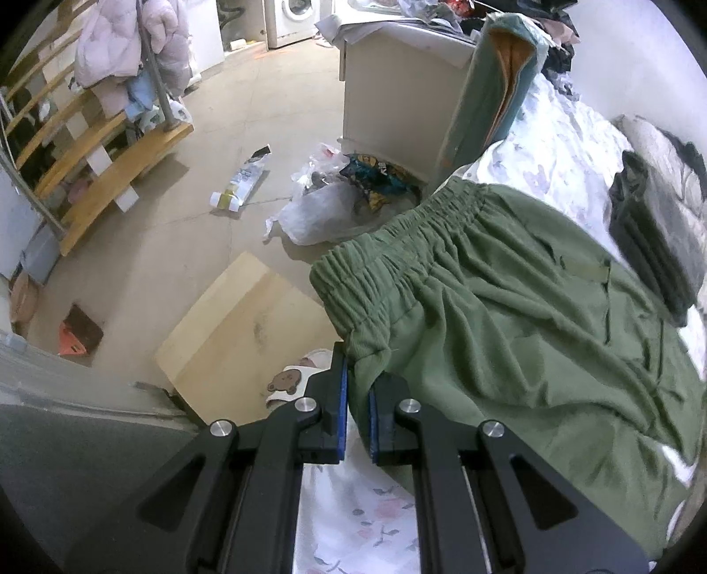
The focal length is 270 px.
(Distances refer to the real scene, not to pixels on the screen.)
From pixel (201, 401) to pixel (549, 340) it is 0.587 meters.
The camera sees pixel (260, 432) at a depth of 0.068 meters.
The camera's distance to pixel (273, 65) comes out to 1.357 meters.
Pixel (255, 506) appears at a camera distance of 0.040 meters.
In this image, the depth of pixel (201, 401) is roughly 0.457 meters.
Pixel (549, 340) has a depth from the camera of 0.192 meters.
